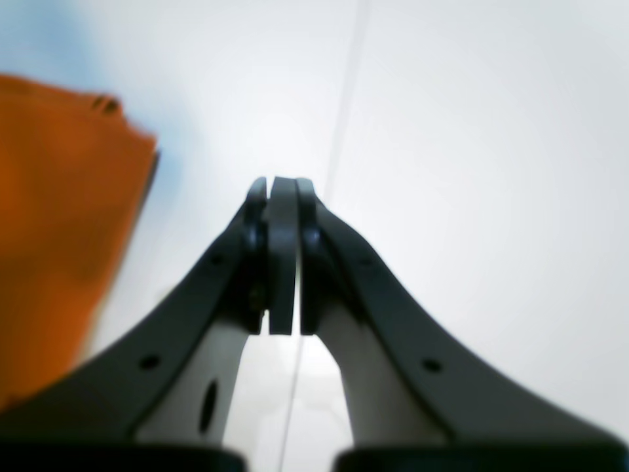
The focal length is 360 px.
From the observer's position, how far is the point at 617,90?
0.276 meters

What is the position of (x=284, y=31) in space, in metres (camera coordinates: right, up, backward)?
(-0.018, 0.123, -0.215)

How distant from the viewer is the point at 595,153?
27.6 centimetres

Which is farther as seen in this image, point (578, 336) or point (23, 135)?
point (578, 336)

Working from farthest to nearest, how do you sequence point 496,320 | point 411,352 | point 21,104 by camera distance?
1. point 496,320
2. point 21,104
3. point 411,352

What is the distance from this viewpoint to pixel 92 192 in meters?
0.192

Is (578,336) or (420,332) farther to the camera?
(578,336)

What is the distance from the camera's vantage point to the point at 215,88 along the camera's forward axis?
20.8 cm

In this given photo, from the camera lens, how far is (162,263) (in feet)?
0.680

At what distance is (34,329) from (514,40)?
353 mm

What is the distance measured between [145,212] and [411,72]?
18.8cm

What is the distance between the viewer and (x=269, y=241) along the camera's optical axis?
89 millimetres

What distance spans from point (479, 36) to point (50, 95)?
0.874 feet

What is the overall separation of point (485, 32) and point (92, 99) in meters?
0.251

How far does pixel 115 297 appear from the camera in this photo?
7.98 inches

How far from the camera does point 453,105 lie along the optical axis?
0.245m

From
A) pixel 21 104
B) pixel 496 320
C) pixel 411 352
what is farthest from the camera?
pixel 496 320

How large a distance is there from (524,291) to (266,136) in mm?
214

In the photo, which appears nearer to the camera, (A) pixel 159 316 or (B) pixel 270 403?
(A) pixel 159 316

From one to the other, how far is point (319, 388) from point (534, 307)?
0.552ft

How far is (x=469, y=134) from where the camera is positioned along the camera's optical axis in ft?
0.819

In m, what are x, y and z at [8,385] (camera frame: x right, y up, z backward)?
(-0.174, -0.085, -0.190)

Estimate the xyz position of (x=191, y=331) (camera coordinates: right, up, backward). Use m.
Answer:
(-0.022, -0.017, -0.063)
